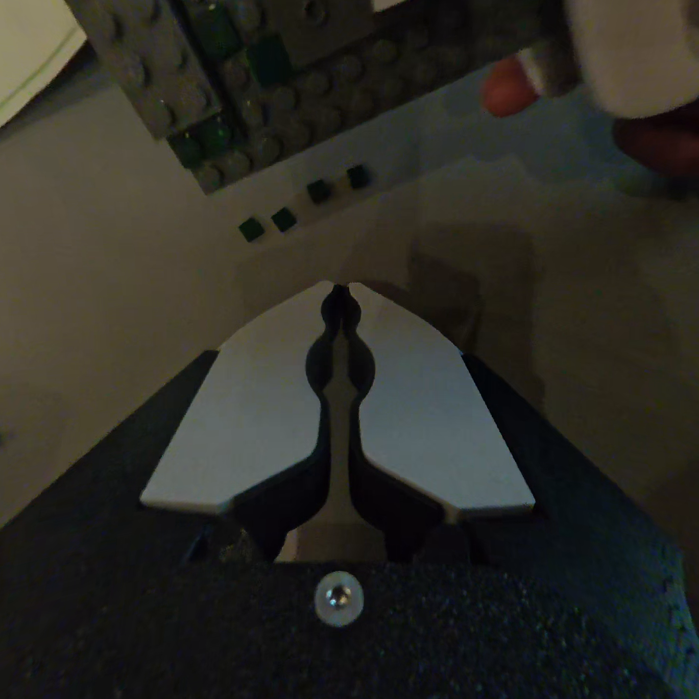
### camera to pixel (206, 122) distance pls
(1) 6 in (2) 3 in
2

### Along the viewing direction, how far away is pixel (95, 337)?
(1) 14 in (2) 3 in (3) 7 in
3

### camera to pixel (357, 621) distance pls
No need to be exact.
2 in.

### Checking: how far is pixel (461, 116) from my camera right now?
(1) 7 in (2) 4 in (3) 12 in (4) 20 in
1

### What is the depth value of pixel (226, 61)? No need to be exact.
3 in.

